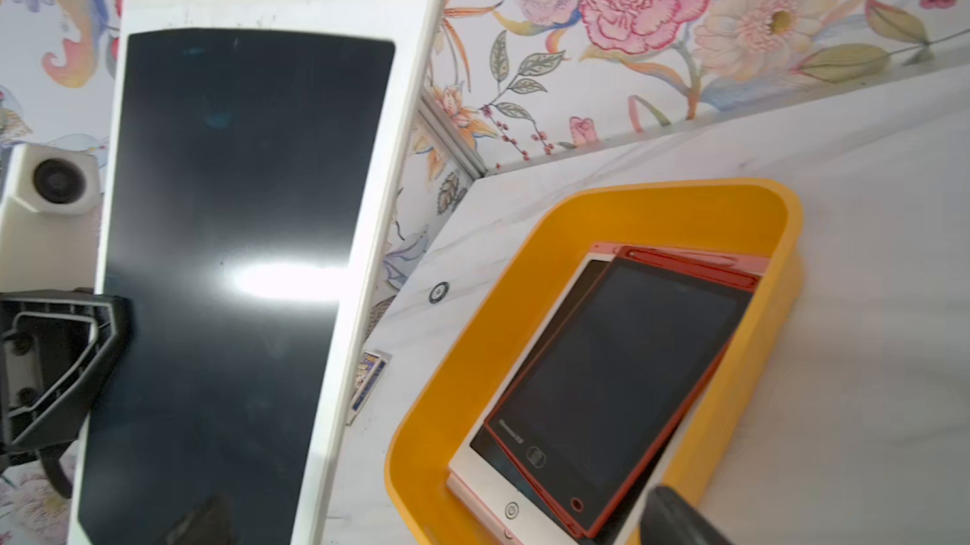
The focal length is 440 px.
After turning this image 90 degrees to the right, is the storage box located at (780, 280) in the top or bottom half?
bottom

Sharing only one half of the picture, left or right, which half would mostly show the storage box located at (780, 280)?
right

